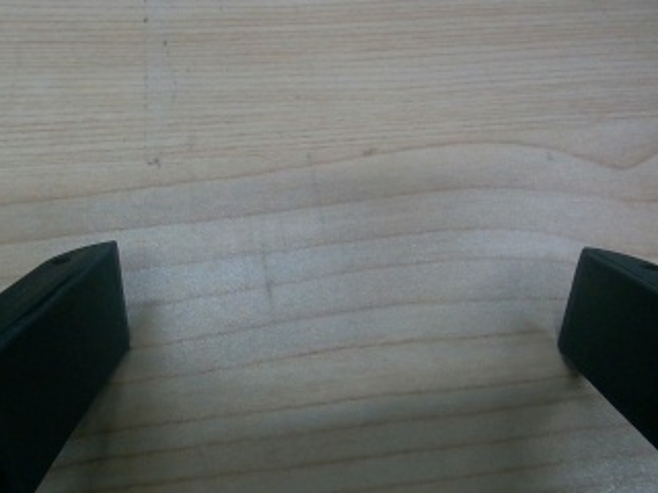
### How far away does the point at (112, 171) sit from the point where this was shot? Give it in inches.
Maybe 4.5in.

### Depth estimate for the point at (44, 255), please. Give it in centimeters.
I'd estimate 10.4cm.

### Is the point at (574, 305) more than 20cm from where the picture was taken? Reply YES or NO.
NO

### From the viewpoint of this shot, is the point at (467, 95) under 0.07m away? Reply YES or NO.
NO

